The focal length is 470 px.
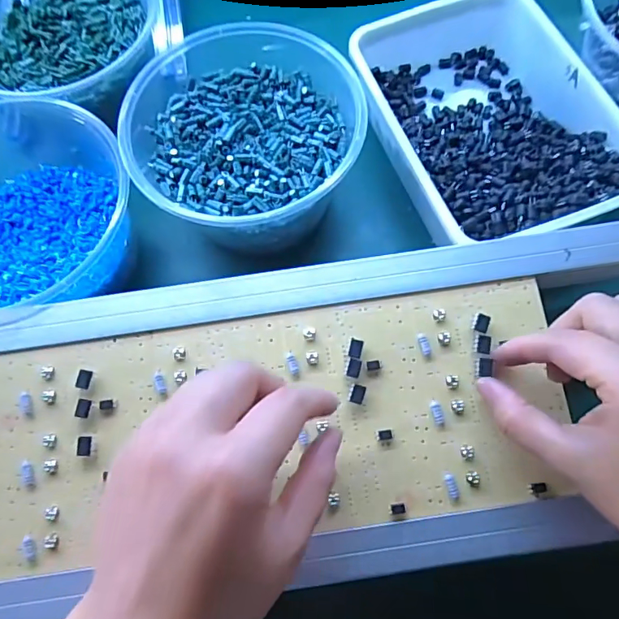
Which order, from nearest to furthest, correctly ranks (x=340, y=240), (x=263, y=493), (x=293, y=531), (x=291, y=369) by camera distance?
(x=263, y=493) → (x=293, y=531) → (x=291, y=369) → (x=340, y=240)

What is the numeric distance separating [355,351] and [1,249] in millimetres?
247

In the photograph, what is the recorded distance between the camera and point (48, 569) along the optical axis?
0.223 m

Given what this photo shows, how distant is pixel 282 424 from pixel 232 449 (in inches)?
0.78

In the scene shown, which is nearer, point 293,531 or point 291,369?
point 293,531

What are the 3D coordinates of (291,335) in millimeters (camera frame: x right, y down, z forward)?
(-10, 13, 244)

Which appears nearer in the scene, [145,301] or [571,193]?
[145,301]

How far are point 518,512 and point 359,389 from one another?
96 millimetres

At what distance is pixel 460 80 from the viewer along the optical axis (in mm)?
380

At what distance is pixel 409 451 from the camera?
0.232m

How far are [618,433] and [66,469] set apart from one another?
9.65 inches

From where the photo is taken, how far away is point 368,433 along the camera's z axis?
0.767ft

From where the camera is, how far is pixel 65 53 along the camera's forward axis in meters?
0.327

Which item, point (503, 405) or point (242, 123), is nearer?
point (503, 405)

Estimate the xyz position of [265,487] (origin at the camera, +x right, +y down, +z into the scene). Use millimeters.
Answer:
(-15, 59, 155)

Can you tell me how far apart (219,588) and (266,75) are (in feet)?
0.979

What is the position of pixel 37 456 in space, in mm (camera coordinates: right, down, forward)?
(-135, 73, 231)

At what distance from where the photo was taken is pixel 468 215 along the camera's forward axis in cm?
29.7

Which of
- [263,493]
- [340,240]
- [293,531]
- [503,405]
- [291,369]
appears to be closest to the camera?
[263,493]

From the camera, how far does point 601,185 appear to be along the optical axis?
0.965ft

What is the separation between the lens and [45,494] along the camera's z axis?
0.751 feet

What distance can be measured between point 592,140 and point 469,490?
0.254 m

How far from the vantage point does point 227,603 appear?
149 mm
